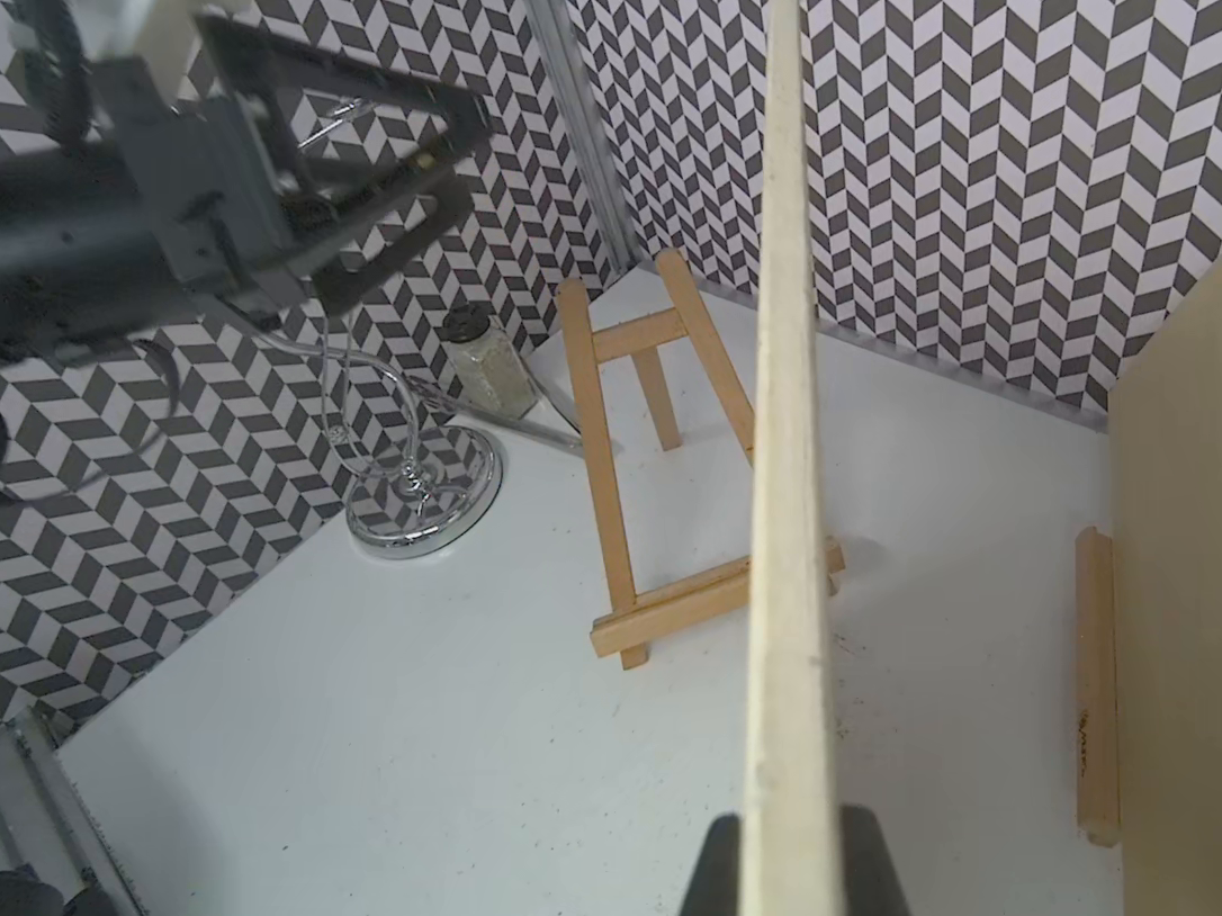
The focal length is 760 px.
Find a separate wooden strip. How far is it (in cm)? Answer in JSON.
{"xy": [1092, 548], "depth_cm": 54.3}
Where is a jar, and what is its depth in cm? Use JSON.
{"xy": [484, 356], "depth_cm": 76.7}
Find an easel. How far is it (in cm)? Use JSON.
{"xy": [694, 600], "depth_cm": 54.8}
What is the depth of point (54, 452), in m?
0.624
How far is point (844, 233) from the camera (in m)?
0.722
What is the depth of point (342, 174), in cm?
26.5
